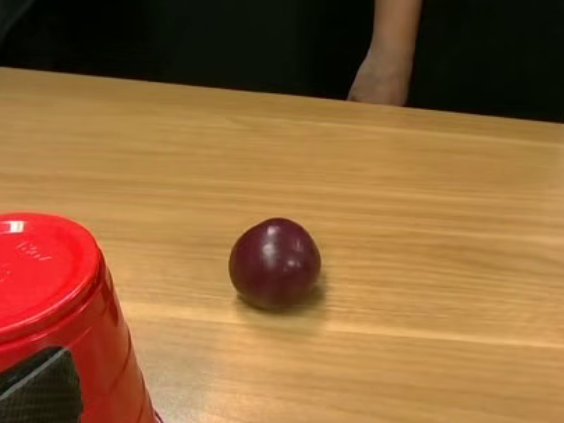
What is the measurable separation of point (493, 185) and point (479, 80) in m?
0.24

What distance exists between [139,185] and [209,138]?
100 millimetres

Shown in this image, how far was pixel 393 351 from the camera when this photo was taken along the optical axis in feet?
0.99

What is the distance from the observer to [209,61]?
72.9cm

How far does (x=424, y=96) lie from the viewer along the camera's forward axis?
70.8cm

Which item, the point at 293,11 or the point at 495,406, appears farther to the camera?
the point at 293,11

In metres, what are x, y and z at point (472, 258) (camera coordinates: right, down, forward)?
(0.135, 0.033, 0.375)

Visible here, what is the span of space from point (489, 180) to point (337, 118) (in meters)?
0.17

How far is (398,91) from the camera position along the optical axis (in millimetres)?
712

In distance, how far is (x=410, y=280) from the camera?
0.35 meters

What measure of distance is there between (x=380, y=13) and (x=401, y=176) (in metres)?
0.31

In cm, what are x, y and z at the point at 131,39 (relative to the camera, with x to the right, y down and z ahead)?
(-19.2, -22.1, 70.7)

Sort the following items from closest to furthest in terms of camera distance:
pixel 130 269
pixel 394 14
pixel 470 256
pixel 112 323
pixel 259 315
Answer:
pixel 112 323
pixel 259 315
pixel 130 269
pixel 470 256
pixel 394 14

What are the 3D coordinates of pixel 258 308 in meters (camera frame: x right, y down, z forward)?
(-0.013, 0.057, 0.326)

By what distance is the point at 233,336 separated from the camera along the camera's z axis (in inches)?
12.08

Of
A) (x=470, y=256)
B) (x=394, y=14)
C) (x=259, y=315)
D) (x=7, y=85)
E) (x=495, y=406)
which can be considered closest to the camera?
(x=495, y=406)

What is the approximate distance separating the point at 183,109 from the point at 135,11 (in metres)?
0.21

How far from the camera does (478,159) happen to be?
506mm

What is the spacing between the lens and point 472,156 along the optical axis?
51.2 centimetres

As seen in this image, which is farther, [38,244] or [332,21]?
[332,21]

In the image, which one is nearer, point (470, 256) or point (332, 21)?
point (470, 256)

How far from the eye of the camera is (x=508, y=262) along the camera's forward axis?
0.37 m

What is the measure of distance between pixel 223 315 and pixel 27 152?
0.841 ft
